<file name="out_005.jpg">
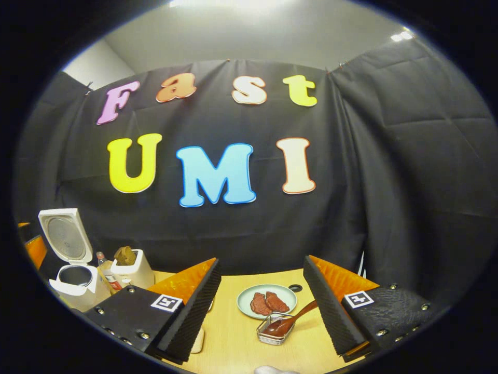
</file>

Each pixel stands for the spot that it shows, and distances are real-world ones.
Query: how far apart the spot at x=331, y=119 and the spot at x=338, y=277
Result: 1.019 m.
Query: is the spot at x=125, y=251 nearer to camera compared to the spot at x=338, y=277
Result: No.
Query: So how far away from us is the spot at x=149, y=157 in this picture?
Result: 0.674 m.
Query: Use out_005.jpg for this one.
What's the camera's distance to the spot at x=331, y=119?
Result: 0.844 m.
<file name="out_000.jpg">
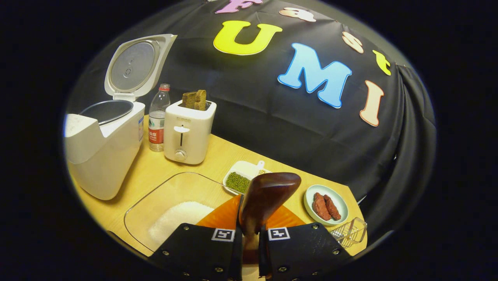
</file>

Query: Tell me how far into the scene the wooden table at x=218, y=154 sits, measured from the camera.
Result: 0.415 m.
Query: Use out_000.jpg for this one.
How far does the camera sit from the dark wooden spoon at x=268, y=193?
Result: 0.061 m.
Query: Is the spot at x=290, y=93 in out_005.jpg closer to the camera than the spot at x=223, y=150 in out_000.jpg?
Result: No.
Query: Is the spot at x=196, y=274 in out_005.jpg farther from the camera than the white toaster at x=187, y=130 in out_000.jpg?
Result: No.
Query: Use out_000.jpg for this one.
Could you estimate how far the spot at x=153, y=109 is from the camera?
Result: 0.240 m.
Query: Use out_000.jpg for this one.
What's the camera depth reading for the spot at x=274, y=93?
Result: 0.498 m.
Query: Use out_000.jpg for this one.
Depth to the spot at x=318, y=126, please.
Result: 0.528 m.
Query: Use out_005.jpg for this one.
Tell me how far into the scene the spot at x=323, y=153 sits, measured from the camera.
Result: 0.816 m.
